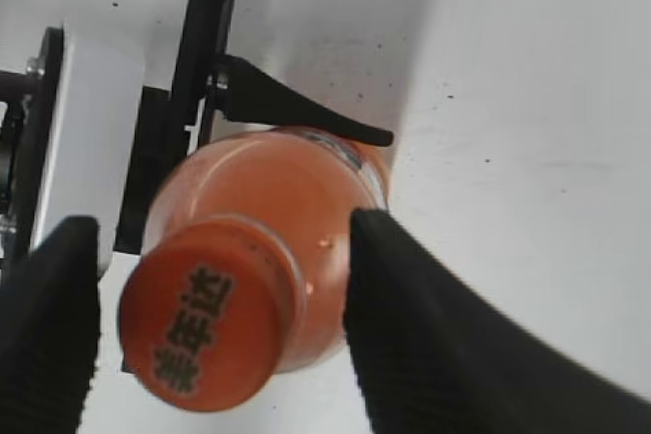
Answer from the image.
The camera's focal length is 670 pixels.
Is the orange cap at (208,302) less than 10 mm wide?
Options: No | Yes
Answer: No
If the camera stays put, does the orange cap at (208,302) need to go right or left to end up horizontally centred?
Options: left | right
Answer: right
